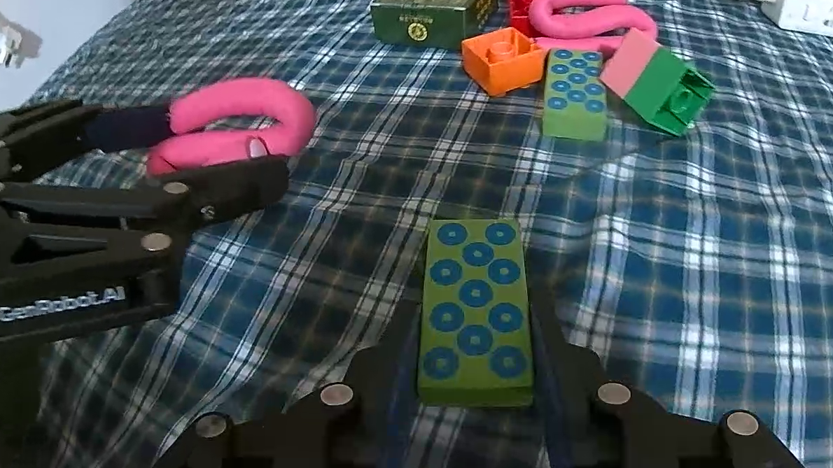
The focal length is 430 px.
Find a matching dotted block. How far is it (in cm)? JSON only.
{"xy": [573, 93], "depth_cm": 19.5}
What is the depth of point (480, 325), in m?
0.113
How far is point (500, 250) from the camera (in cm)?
13.1
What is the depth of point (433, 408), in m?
0.121
